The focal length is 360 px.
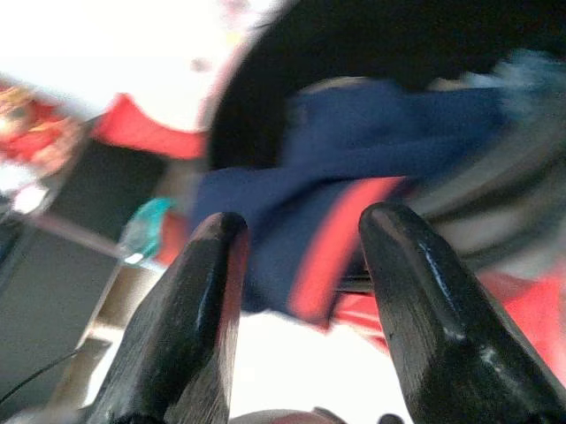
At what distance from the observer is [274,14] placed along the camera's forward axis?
1.078ft

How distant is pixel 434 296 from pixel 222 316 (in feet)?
0.124

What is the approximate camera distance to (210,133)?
1.026 ft

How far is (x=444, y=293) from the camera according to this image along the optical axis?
6.2cm

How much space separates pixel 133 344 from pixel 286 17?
0.339m

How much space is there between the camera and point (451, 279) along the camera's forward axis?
0.063 m

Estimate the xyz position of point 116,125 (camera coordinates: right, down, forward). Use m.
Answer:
(-0.393, -0.190, 0.831)

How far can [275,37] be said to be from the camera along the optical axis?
1.111 feet

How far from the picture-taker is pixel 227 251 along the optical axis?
0.245 feet

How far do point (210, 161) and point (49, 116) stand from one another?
1048 millimetres

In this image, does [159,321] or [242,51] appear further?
[242,51]

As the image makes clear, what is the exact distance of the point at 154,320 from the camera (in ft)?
0.199

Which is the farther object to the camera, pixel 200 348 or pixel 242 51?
pixel 242 51

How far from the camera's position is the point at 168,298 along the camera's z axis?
63 mm

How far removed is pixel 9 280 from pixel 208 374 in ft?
3.787

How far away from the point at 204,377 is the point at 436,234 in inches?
2.13

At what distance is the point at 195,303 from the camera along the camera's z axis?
0.061 m

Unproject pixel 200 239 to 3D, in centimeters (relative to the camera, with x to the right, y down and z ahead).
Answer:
(-1.8, 0.7, 7.7)

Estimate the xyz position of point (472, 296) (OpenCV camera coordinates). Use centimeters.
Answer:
(3.2, 1.5, 6.1)

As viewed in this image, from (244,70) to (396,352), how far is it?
0.308m
